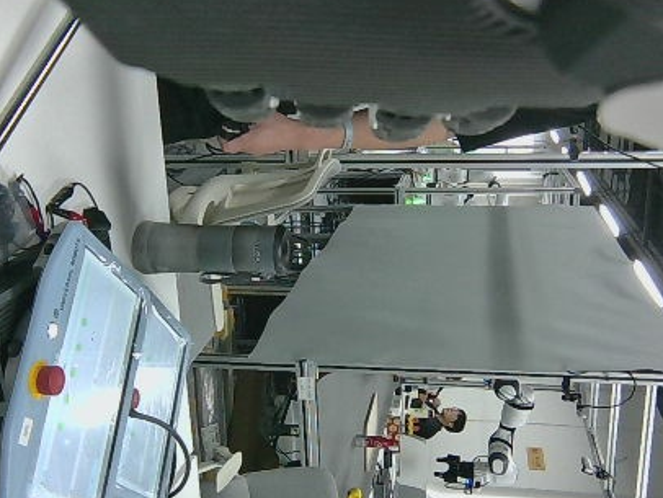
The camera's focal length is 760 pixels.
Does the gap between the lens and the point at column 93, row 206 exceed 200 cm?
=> No.
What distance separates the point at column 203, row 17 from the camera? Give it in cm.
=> 9.2 cm.
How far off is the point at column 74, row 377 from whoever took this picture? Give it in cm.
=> 80.0 cm.
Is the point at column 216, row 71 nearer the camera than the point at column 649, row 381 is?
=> Yes.
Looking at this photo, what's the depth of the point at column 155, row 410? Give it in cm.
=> 105.1 cm.
